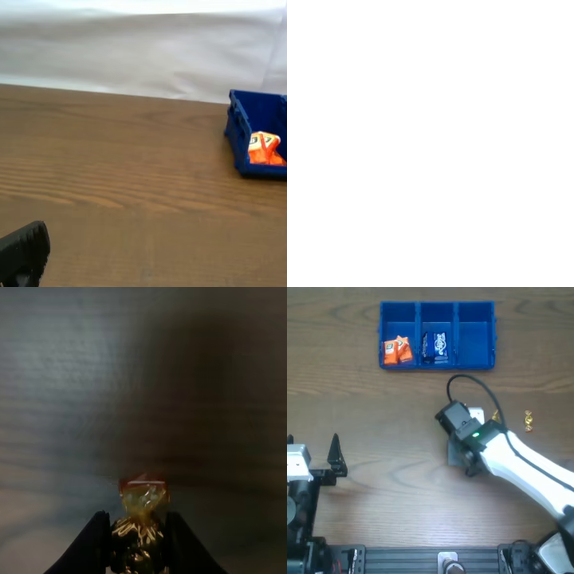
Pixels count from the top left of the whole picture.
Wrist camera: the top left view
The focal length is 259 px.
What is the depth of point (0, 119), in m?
0.473
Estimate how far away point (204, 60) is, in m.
0.559
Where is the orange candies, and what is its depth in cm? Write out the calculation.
Location: (264, 150)
Opposite edges: (267, 132), (267, 164)
Size in the image = 164 − 132 = 32 px
Actual size ≈ 5.1 cm
Depth = focal length × actual size / size in the image = 259 × 5.1 / 32 = 41.3 cm
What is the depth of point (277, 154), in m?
0.403
